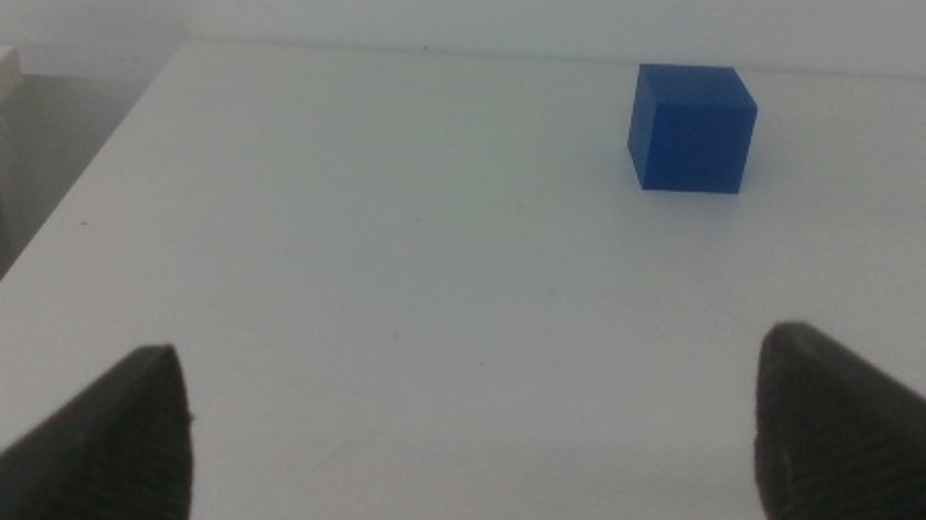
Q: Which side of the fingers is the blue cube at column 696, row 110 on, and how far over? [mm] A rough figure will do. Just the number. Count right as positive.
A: 117
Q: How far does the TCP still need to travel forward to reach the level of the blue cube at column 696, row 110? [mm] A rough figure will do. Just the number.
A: 338
